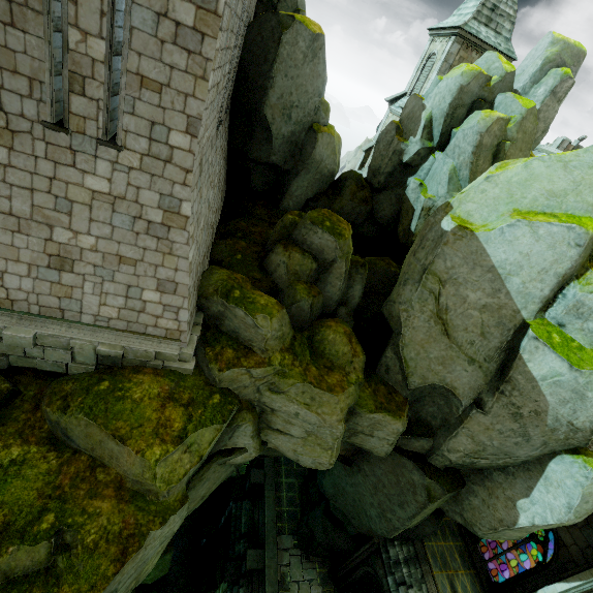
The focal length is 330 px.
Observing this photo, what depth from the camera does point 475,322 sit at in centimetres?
1026

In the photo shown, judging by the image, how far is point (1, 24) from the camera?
5.64 m

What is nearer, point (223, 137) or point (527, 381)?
point (527, 381)

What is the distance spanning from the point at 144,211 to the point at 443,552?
19.4 m

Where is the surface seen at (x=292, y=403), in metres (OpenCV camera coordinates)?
(-0.09, 3.29, 10.31)

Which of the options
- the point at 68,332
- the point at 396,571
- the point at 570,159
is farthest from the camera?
the point at 396,571

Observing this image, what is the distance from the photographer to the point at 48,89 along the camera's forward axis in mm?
6230

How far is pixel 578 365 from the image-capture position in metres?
8.56

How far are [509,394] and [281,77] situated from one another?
14.8 metres

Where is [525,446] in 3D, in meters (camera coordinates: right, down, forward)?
(7.08, 4.63, 10.13)

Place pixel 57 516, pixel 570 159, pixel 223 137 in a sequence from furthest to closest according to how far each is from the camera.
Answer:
pixel 223 137 → pixel 570 159 → pixel 57 516

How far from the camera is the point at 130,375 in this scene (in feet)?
29.7

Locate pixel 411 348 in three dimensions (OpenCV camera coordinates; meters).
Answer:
(3.93, 1.76, 11.17)

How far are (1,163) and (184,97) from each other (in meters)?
3.97

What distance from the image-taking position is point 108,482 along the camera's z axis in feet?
24.9

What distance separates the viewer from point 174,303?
8824 millimetres

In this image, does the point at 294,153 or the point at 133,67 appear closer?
the point at 133,67

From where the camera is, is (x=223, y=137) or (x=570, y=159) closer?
(x=570, y=159)

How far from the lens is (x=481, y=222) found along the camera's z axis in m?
10.3

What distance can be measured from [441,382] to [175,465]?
8.31 metres

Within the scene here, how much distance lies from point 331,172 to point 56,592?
1841cm

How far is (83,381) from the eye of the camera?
8591 millimetres

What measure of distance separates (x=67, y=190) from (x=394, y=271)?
1294 centimetres
